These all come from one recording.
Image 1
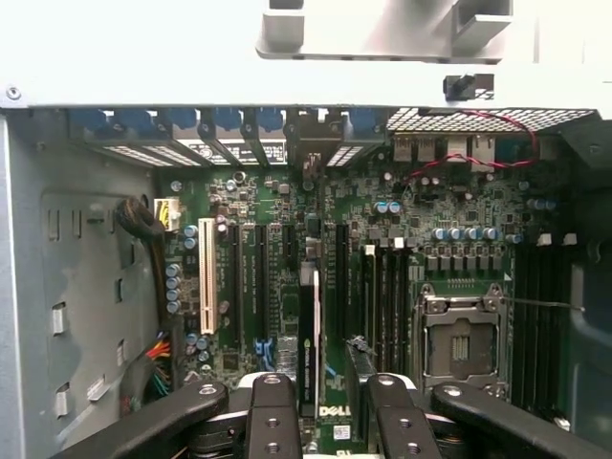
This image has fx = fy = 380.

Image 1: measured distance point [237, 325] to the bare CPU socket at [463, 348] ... 180 mm
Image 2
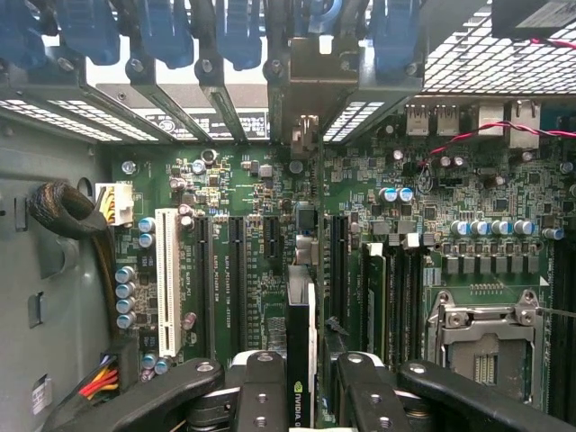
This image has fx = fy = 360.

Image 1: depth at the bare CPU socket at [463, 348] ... 299 mm
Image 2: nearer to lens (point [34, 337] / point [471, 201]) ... point [34, 337]
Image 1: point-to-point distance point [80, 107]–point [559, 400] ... 380 mm
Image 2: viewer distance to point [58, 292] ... 170 mm
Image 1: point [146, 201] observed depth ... 277 mm
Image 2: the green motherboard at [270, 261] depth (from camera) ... 217 mm
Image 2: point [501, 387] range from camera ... 224 mm
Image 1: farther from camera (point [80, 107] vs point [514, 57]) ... point [514, 57]
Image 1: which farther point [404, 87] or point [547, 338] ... point [547, 338]
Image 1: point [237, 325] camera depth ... 289 mm
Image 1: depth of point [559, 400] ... 303 mm
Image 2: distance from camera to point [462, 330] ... 218 mm
